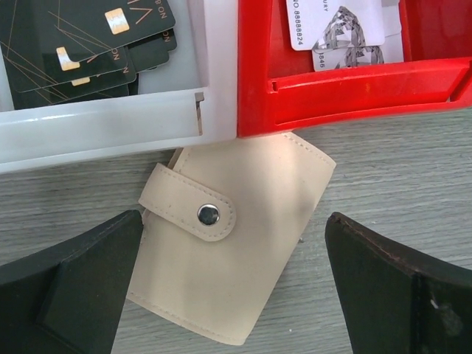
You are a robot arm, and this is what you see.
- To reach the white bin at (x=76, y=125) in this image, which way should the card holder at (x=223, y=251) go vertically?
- Up
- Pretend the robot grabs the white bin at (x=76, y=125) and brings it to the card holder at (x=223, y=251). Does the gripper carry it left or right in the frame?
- Right
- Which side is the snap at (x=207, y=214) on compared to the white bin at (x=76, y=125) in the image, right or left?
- Right
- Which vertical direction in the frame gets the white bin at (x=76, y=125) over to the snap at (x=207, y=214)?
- Down
